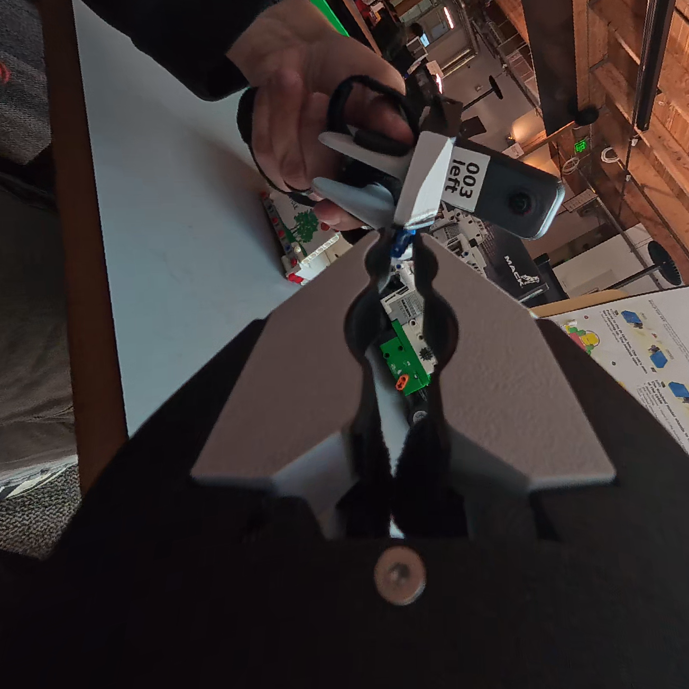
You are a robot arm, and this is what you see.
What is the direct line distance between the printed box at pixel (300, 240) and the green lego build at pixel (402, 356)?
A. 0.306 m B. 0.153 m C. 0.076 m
B
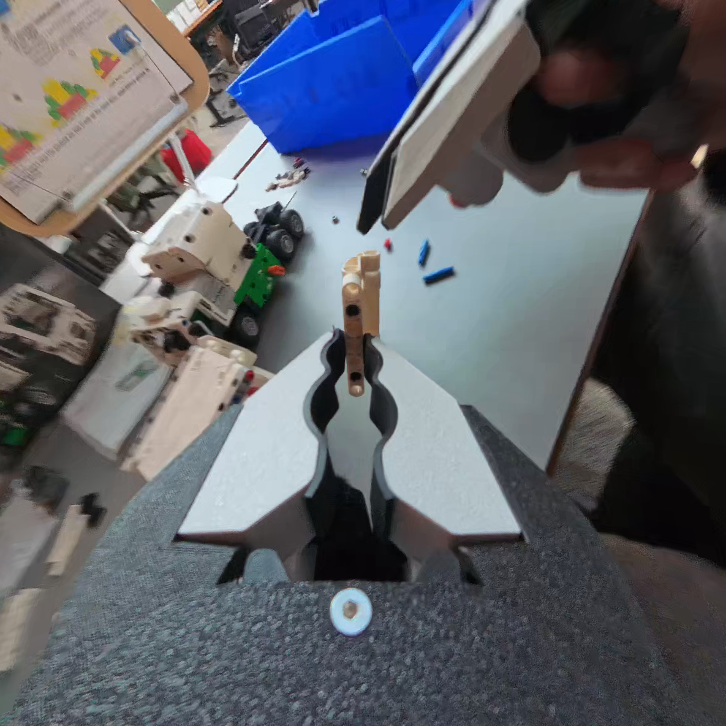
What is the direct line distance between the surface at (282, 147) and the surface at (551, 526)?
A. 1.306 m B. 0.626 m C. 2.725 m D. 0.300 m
B
